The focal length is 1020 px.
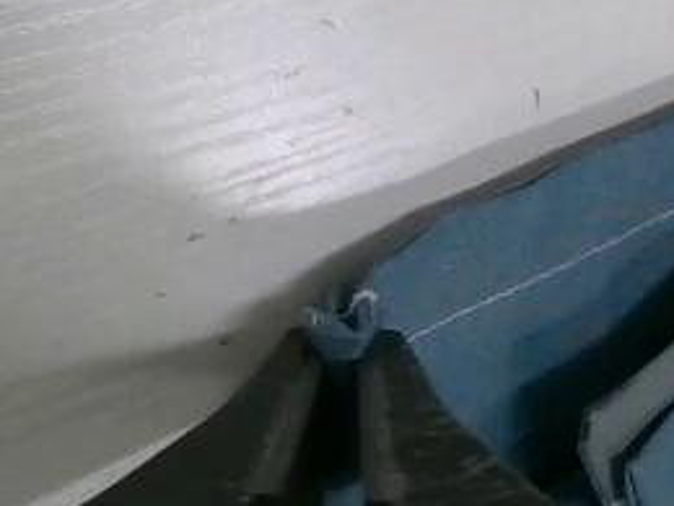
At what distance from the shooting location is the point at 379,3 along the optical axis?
0.428ft

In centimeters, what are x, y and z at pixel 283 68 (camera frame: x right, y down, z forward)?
(-0.7, -2.3, 12.7)

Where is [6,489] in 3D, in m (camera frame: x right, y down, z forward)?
(-0.042, 0.030, 0.131)

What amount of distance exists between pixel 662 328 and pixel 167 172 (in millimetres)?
99

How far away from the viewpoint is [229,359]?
14.1cm

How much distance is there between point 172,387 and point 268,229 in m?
0.025

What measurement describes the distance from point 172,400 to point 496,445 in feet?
0.194

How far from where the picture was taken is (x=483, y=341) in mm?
160

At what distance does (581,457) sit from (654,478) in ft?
0.046

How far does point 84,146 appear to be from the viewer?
11.7 centimetres

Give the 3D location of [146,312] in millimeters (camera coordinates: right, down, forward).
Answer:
(-24, 8, 131)

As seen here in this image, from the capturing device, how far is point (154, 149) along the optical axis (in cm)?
12.2

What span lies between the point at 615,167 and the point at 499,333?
3.3 cm

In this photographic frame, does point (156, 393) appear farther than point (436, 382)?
No

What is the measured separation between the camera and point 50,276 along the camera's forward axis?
0.400ft

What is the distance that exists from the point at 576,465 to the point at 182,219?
92 millimetres

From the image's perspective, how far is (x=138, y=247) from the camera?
0.126m

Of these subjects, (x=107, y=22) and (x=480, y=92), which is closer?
(x=107, y=22)

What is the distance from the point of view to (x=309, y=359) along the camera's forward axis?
128 mm

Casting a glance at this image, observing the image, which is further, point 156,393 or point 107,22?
point 156,393

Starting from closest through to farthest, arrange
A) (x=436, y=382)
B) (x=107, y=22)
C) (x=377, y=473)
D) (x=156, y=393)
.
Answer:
(x=377, y=473)
(x=107, y=22)
(x=156, y=393)
(x=436, y=382)

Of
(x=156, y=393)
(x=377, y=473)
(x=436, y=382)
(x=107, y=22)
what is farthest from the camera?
(x=436, y=382)

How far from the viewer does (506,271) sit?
15.7 centimetres
